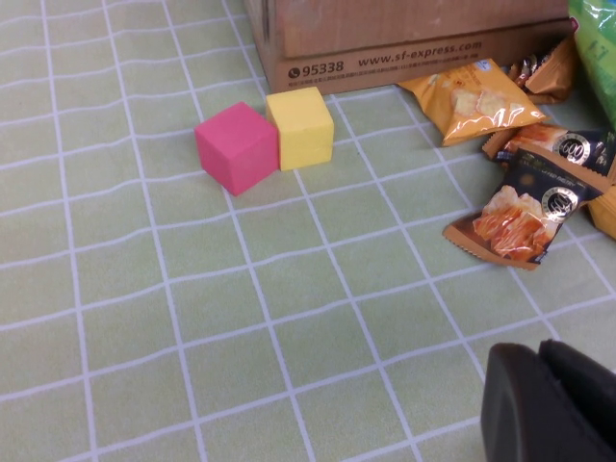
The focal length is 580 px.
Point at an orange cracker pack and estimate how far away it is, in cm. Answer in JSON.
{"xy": [472, 100], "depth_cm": 40.2}
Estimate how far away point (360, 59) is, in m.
0.417
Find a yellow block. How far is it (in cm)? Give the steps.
Pixel: (300, 115)
Edge pixels: (293, 90), (309, 165)
Apparent span = sqrt((309 - 293)^2 + (165 - 90)^2) = 77 px
Actual span: about 5.0 cm
Distance from the camera = focal length * actual span / apparent span = 580 * 5.0 / 77 = 37.7 cm
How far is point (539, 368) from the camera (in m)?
0.098
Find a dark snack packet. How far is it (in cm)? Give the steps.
Pixel: (544, 187)
Edge pixels: (483, 258), (569, 162)
Apparent span = sqrt((569 - 483)^2 + (258 - 162)^2) = 129 px
Actual span: about 8.3 cm
Distance from the camera = focal length * actual span / apparent span = 580 * 8.3 / 129 = 37.3 cm
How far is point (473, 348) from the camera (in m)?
0.319
